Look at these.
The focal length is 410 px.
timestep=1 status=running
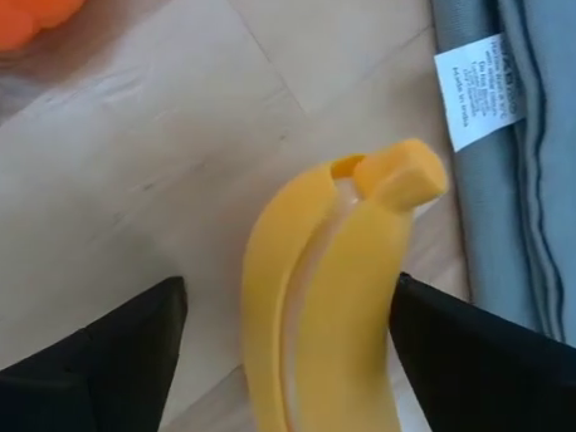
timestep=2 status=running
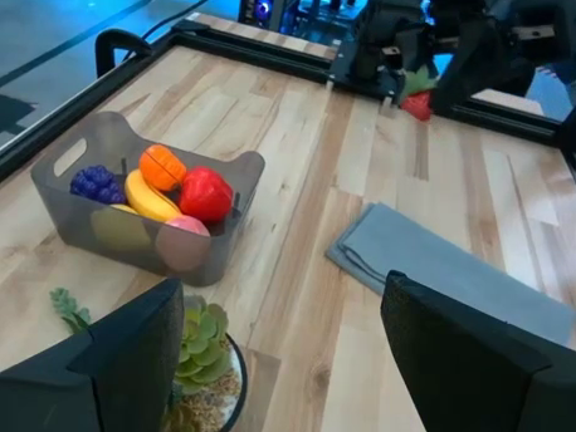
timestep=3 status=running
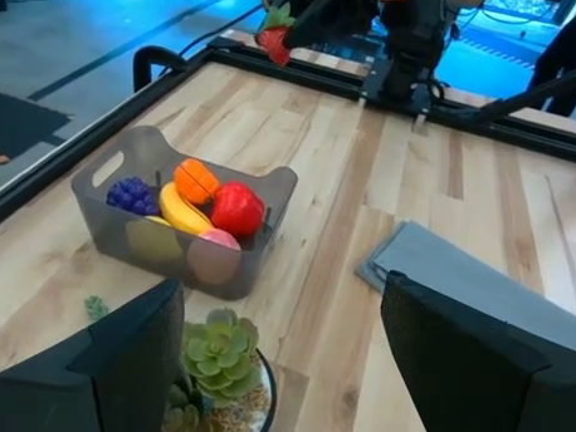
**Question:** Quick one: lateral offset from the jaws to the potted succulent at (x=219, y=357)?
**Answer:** Probably 1.0in to the left.

